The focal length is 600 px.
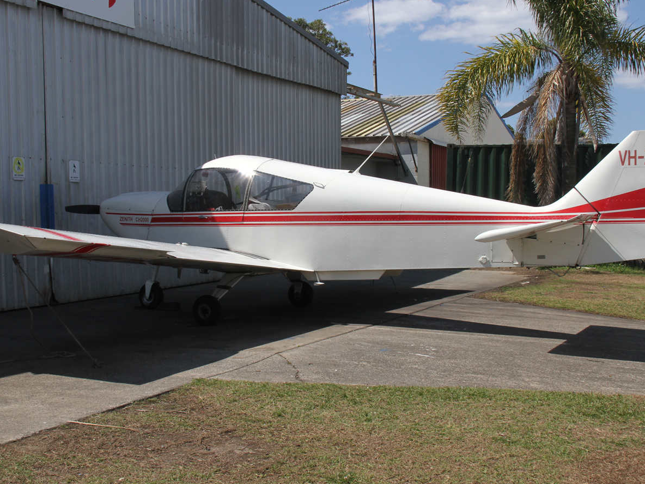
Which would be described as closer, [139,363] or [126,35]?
[139,363]

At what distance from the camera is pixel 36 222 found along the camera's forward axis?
9.47m

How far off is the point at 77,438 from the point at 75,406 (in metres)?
0.74

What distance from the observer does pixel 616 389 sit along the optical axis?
5.28 meters

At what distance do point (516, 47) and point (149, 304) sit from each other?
35.3 ft

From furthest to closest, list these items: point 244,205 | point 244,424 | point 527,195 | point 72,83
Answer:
point 527,195
point 72,83
point 244,205
point 244,424

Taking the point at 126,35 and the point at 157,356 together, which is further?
the point at 126,35

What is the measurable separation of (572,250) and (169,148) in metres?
8.03

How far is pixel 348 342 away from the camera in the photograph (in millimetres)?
7133

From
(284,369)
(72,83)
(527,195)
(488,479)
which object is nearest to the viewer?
(488,479)

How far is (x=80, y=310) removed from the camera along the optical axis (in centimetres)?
937

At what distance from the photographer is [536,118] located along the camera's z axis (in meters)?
14.9

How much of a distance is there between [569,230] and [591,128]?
9.44m

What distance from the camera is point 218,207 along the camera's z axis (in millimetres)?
8638

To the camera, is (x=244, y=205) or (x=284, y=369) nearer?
(x=284, y=369)

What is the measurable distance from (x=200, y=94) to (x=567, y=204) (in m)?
8.27

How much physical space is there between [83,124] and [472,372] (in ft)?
25.7

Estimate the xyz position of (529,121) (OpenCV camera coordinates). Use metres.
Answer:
(5.59, -3.25, 16.31)

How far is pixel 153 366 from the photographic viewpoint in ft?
19.3

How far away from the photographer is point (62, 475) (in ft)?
11.0

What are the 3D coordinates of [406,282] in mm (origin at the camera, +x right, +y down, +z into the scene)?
(1849, 896, 13171)

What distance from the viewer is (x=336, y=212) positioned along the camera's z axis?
26.0ft

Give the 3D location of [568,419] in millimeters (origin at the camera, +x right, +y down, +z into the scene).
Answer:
(1804, 1303, 4405)
